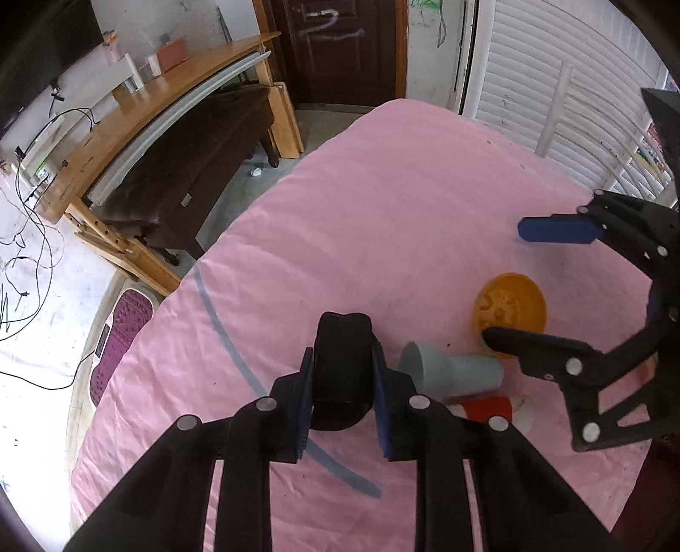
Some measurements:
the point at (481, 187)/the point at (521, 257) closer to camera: the point at (521, 257)
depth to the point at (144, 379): 12.6 cm
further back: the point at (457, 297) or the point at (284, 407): the point at (457, 297)
